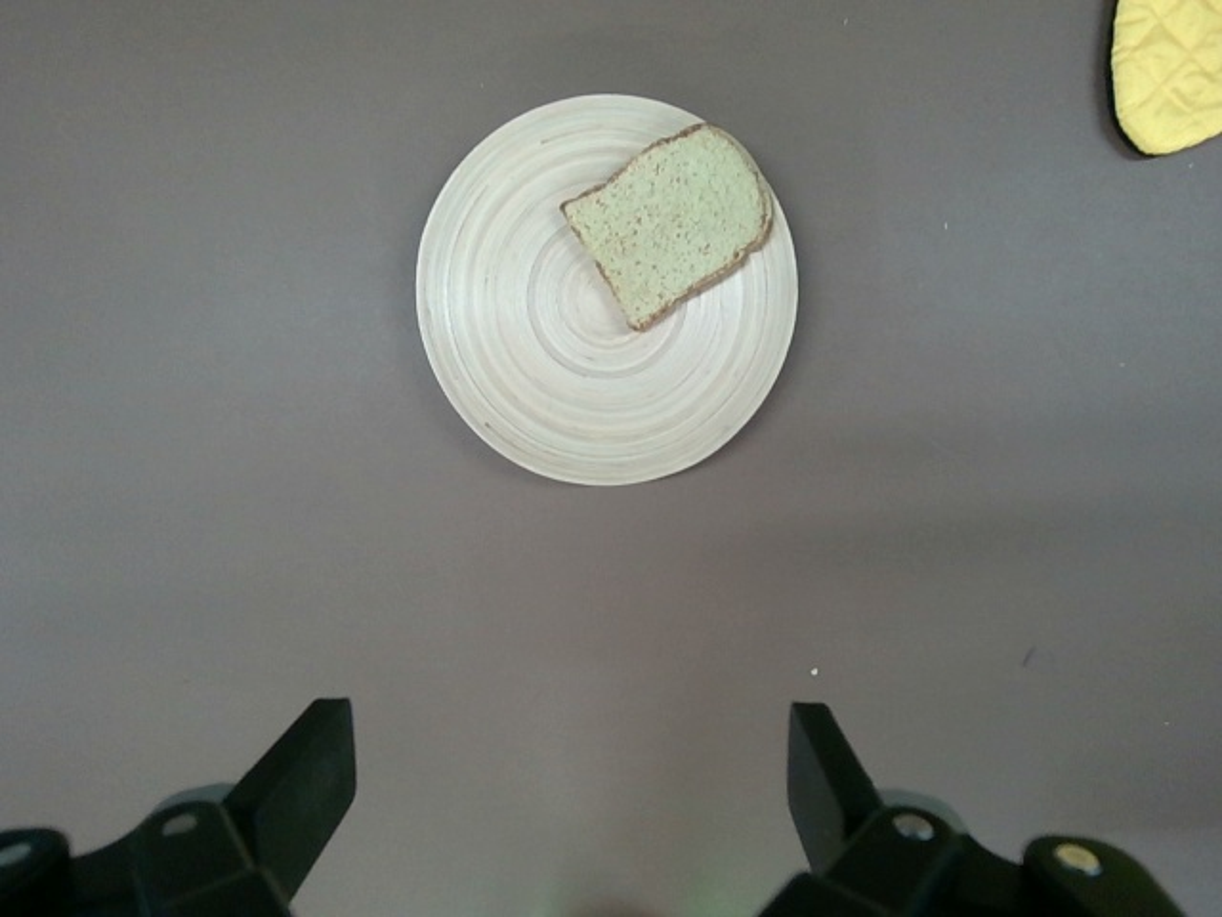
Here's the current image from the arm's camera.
Width of the bread seen at (680, 214) please.
I'd say 5.6 inches.

Could you estimate how far the bread seen at (680, 214) is from the camera?
22.5 inches from the camera.

